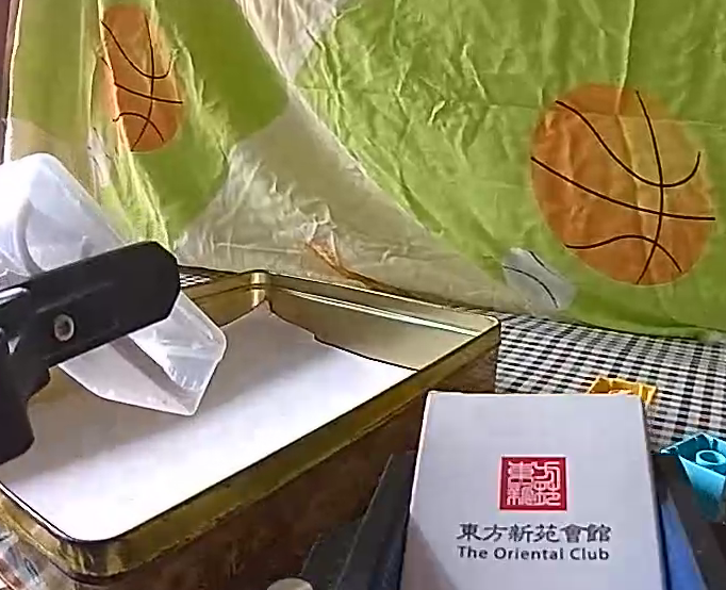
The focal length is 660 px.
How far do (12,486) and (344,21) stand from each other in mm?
466

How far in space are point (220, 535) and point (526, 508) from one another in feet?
0.410

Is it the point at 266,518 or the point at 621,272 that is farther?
the point at 621,272

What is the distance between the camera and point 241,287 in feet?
1.545

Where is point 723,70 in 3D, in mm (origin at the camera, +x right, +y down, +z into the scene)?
(273, -180, 433)

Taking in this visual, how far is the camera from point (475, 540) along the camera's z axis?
9.5cm

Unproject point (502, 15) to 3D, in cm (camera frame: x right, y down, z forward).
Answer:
(10.6, -23.2, 49.9)

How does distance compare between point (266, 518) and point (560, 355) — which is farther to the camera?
point (560, 355)

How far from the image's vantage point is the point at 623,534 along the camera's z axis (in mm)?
90

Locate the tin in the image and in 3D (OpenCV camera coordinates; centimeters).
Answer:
(268,482), at (-3.3, 6.1, 20.9)

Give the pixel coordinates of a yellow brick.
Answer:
(623, 387)

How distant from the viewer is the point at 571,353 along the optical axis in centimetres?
47.9

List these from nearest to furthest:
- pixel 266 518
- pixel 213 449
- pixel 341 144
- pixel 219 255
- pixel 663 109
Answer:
1. pixel 266 518
2. pixel 213 449
3. pixel 663 109
4. pixel 341 144
5. pixel 219 255

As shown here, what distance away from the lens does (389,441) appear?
0.276 meters

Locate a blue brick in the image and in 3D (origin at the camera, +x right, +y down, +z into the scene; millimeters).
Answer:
(715,474), at (129, 69, 212)

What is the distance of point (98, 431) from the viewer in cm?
31.4

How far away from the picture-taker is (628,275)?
1.643 feet

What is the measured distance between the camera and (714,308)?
47.7 centimetres

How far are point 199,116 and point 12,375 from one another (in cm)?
60.8

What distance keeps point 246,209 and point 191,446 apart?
0.386m
